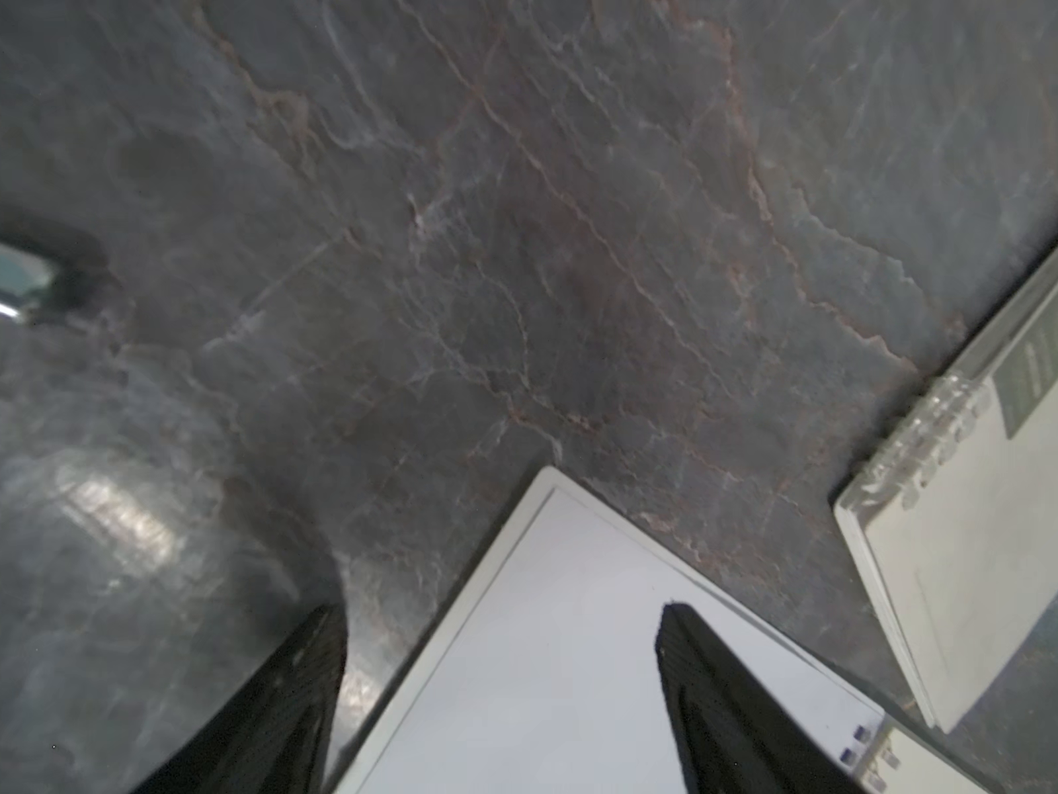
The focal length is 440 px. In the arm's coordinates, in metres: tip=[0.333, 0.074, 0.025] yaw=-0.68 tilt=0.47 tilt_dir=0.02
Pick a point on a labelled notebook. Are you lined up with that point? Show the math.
Labelled notebook: at (975, 511)
Spot straight below the gripper: (474, 596)
Error right in the picture ≈ 0.186 m
Error up in the picture ≈ -0.004 m
Picture right, in the arm's axes = (cos(yaw), sin(yaw)) = (cos(-0.68), sin(-0.68)) = (0.778, -0.629)
Picture up, in the arm's axes = (-sin(yaw), cos(yaw)) = (0.629, 0.778)
Move = error right × picture right + error up × picture up = 0.186 × (0.778, -0.629) + (-0.004) × (0.629, 0.778) = (0.142, -0.120) m
New position = tip + move = (0.333, 0.074) + (0.142, -0.120) = (0.475, -0.046) m
Length of the move = √(0.142² + (-0.120)²) = 0.186 m
Lined up (within 0.02 m)? 0.186 ≥ 0.02, so no
